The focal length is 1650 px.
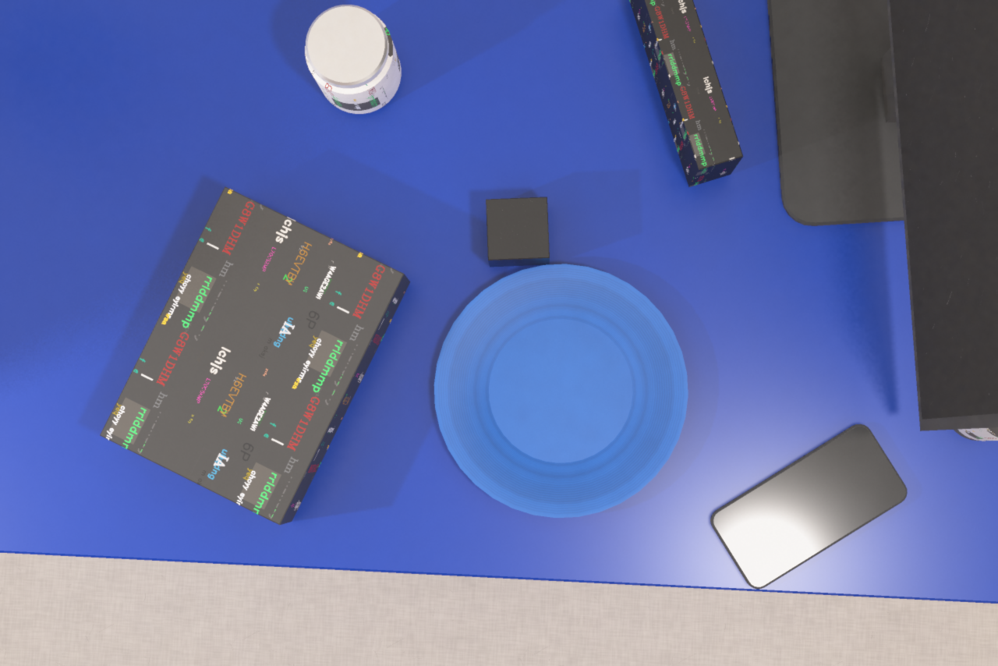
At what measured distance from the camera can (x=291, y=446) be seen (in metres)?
1.32

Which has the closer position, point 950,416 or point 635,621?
point 950,416

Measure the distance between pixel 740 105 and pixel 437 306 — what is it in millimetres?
308

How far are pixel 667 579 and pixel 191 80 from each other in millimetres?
585

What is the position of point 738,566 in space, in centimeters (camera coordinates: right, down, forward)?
(19.8, 19.3, 136.5)

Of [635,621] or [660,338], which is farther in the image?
[635,621]

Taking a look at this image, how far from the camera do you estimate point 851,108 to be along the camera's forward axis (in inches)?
54.63

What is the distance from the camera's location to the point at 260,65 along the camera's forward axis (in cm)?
141.2

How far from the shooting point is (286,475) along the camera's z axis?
131.9cm

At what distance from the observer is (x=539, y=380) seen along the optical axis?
138.4cm

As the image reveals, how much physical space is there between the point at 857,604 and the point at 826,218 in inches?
41.45

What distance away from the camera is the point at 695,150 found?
130.9 centimetres

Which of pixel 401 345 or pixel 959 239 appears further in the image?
pixel 401 345

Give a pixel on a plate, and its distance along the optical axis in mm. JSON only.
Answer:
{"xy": [560, 391], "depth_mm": 1383}

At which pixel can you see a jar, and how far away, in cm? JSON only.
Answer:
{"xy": [352, 58], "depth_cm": 130.4}

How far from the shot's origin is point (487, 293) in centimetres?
137.8

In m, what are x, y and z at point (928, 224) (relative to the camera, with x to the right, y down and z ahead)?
(0.318, -0.080, 1.221)

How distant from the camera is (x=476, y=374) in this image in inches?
54.36

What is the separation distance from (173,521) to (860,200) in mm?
636
